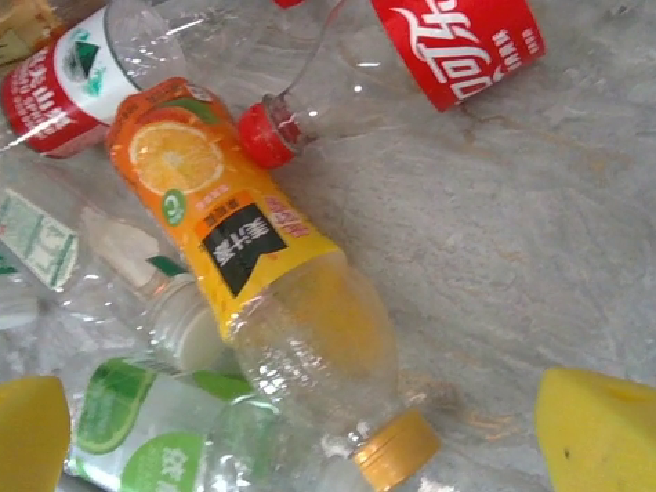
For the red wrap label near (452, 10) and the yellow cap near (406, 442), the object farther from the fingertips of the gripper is the red wrap label.
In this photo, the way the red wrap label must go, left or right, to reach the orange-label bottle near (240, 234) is left.
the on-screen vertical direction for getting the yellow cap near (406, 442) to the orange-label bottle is up
